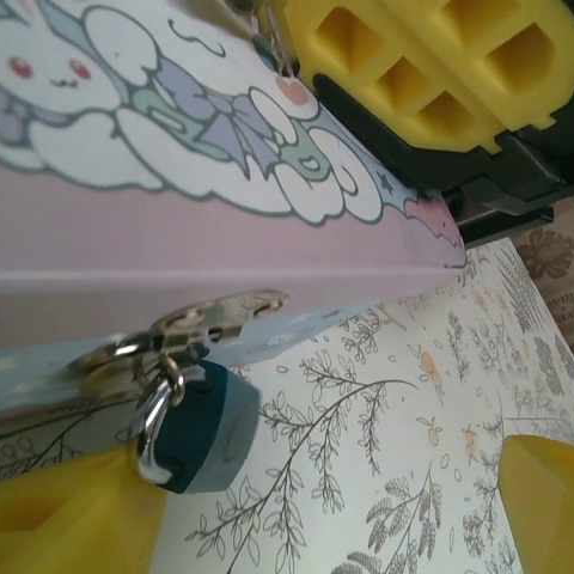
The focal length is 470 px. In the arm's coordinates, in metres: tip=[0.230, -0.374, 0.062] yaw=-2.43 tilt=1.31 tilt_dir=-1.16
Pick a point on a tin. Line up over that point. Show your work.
Tin: at (117, 239)
Where the gripper would land: (197, 505)
Gap right in the image ≈ -0.061 m
Gap up in the image ≈ -0.002 m
Image right, in the arm's axes = (cos(yaw), sin(yaw)) = (cos(-2.43), sin(-2.43)) = (-0.757, -0.653)
Image up, in the arm's axes = (-sin(yaw), cos(yaw)) = (0.653, -0.757)
Move = gap right * image right + gap up * image up = -0.061 * (-0.757, -0.653) + (-0.002) * (0.653, -0.757) = (0.045, 0.041) m
Target = tip + move = (0.230, -0.374) + (0.045, 0.041) = (0.275, -0.333) m
Distance to move = sqrt(0.045^2 + 0.041^2) = 0.061 m
Lined up to begin with (within 0.02 m)? 0.061 >= 0.02, so no
